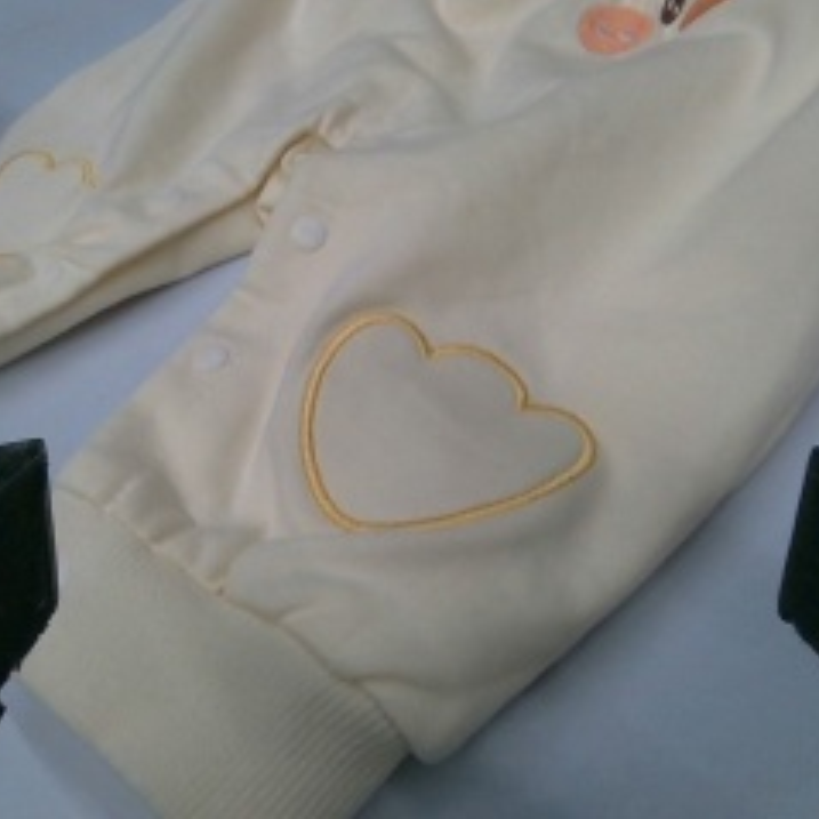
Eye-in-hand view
A grasp on the gold embroidered heart @ 436,450 requires a jaw opening of about 0.059 metres.
Measured from the camera, the gold embroidered heart @ 436,450 is 0.151 metres away.
In this photo, of the ribbed cuff @ 234,731 and the garment, the one closer to the camera is the ribbed cuff.
